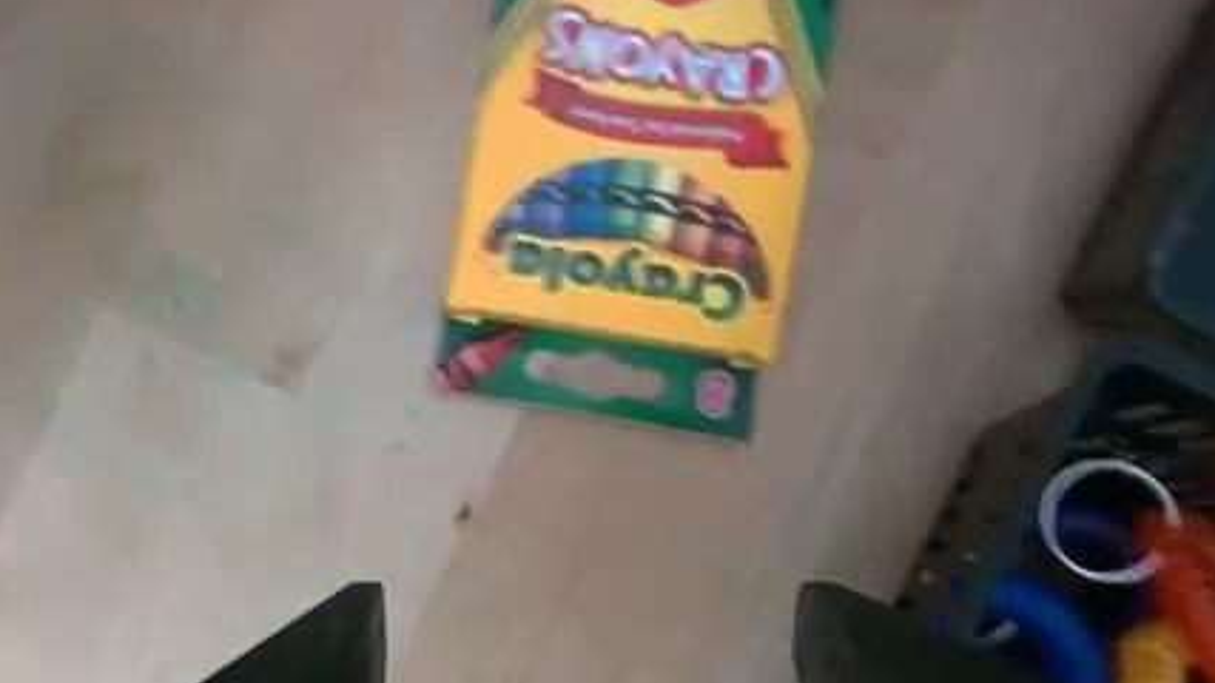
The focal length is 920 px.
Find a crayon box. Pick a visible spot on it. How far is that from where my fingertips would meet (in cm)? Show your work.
Where the fingertips would meet: pixel (588, 614), depth ≈ 11.0 cm
Crayon box: pixel (635, 203), depth ≈ 19.1 cm
Forward = object depth - fingertip depth = 19.1 - 11.0 = 8.1 cm
Right of the fingertips ≈ 1.7 cm
Down from the fingertips ≈ -7.1 cm
Total distance = √(forward² + right² + down²) = √(8.1² + 1.7² + (-7.1)²) = 10.9 cm
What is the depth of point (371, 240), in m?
0.201
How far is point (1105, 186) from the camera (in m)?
0.202
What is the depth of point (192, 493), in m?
0.202
